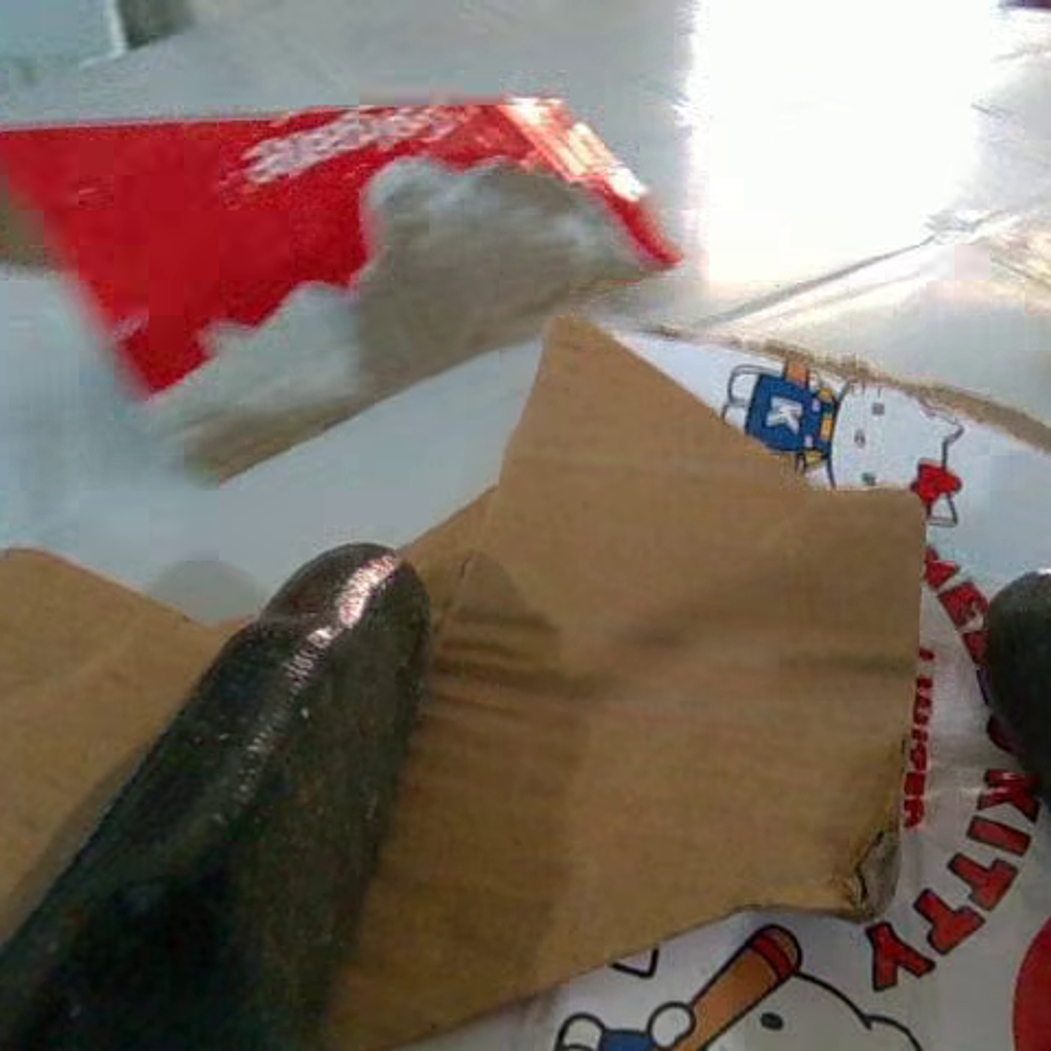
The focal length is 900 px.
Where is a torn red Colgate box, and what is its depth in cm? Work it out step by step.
Position in the image: (285, 268)
Endpoints: (91, 303), (657, 270)
Apparent size = √((657 − 91)² + (303 − 270)²) = 567 px
Real size ≈ 10.7 cm
Distance = focal length × real size / apparent size = 900 × 10.7 / 567 = 17.0 cm
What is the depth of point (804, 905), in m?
0.084
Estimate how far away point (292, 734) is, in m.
0.066
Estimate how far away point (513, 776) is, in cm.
9.4
